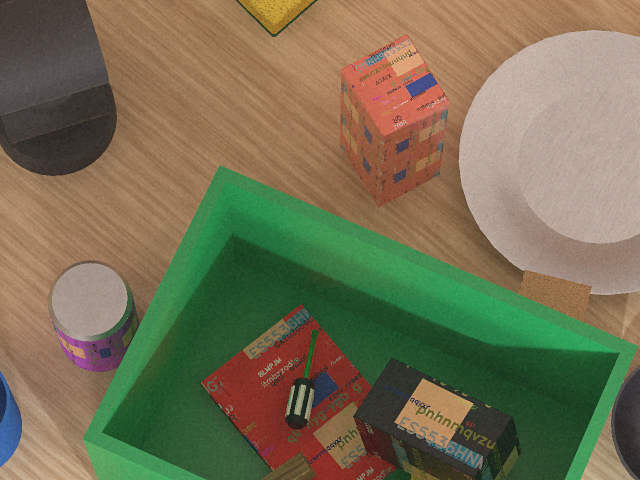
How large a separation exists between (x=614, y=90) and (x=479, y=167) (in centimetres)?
15.3

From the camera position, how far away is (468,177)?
7.620 feet

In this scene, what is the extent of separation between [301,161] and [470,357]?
250mm

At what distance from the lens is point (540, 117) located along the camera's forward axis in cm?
235.9

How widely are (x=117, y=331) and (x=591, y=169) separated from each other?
0.478 m

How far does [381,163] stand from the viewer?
221.9 centimetres

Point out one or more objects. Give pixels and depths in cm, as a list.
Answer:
- can (93, 314): 218.8 cm

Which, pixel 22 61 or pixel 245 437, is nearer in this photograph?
pixel 22 61

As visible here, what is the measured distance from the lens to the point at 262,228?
2185 millimetres

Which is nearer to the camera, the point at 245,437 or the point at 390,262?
the point at 390,262

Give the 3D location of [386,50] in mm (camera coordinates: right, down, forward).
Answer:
(58, -164, 2179)

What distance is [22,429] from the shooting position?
226.9cm

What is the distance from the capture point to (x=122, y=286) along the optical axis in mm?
2196

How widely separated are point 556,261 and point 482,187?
0.097 meters

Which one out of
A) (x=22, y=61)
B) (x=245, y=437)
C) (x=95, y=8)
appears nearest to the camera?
(x=22, y=61)

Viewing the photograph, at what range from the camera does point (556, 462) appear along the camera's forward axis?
225.6 cm

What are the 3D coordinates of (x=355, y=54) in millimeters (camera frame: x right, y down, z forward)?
(34, -176, 2383)

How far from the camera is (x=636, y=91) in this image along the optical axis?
2364mm
